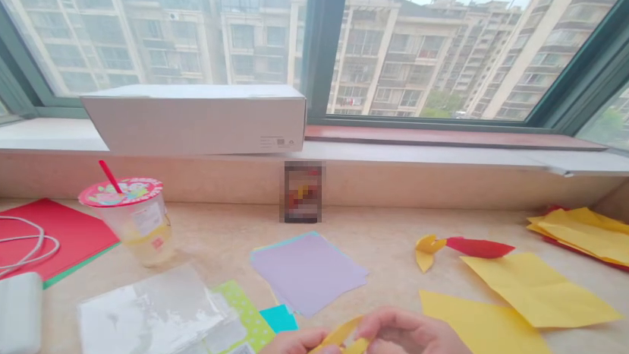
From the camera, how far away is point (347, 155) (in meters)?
0.552

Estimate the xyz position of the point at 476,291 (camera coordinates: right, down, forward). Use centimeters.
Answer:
(24.7, 23.6, 37.3)

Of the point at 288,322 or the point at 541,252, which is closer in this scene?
the point at 288,322

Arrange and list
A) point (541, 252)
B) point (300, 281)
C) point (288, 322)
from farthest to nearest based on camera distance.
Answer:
point (541, 252), point (300, 281), point (288, 322)

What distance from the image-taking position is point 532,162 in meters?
0.587

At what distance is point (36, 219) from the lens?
0.437 meters

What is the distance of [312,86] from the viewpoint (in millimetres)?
673

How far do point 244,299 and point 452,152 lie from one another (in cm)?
58.3

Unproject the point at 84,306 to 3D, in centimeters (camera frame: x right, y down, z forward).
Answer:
(-30.3, 22.7, 26.8)

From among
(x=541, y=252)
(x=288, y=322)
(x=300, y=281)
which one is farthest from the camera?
(x=541, y=252)

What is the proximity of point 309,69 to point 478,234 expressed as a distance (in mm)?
647

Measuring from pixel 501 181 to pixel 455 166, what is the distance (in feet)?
0.437

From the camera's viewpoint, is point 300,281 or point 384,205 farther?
point 384,205

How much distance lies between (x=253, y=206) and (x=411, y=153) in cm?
39.6

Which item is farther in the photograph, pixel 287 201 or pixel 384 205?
pixel 384 205

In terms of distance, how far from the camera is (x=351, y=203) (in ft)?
1.990

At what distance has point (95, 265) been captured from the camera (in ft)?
1.107

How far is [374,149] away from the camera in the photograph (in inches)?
23.05

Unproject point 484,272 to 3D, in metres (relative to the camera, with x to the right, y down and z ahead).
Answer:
(0.287, 0.217, 0.417)

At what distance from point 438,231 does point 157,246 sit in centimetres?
54.5

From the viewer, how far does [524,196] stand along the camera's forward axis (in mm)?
632

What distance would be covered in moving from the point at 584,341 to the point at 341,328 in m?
0.348

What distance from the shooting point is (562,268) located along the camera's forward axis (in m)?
0.447
